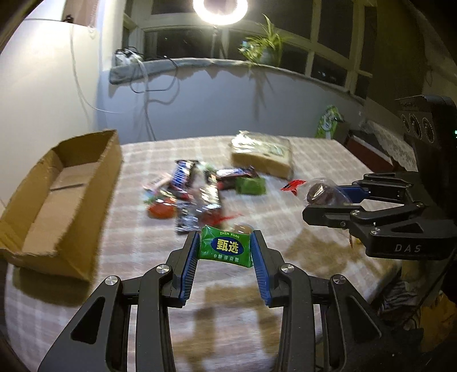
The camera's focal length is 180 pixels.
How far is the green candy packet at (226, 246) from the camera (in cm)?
12.2
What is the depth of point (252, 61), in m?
0.585
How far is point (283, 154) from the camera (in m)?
0.300
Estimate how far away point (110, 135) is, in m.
0.262
